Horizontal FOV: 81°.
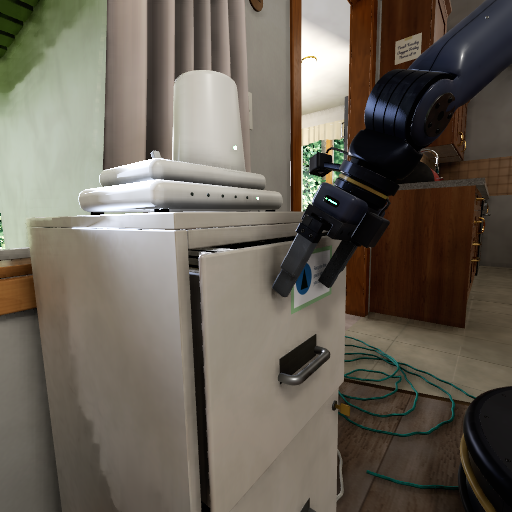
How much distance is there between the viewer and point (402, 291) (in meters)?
2.038

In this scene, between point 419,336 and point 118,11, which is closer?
point 118,11

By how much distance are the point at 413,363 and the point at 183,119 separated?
150.5cm

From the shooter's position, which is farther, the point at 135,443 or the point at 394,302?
the point at 394,302

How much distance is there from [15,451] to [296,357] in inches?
22.48

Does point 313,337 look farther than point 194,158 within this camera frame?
Yes

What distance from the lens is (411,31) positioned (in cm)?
184.6

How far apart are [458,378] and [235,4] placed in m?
1.602

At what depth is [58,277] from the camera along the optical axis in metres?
0.454

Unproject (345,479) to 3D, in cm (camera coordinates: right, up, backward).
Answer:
(24.5, -61.2, -81.2)

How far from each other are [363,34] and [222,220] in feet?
7.173

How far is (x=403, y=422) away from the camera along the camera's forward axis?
102.8 cm

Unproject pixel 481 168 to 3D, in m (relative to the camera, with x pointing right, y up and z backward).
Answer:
(2.906, 1.128, -3.823)

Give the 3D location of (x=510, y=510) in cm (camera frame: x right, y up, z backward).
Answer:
(44.4, -44.4, -51.7)

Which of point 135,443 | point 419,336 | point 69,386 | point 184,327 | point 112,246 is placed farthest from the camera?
point 419,336

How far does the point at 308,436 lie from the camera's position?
1.572 ft

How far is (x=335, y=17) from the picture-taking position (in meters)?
2.618

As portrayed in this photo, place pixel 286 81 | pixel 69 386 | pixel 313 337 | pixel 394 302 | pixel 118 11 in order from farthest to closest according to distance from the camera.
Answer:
pixel 394 302 → pixel 286 81 → pixel 118 11 → pixel 69 386 → pixel 313 337

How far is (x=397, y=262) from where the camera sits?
2.036 meters

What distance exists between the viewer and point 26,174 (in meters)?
2.694

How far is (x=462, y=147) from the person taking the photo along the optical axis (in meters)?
3.759

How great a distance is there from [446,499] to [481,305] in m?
1.998

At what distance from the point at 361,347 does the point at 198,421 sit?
1467 mm
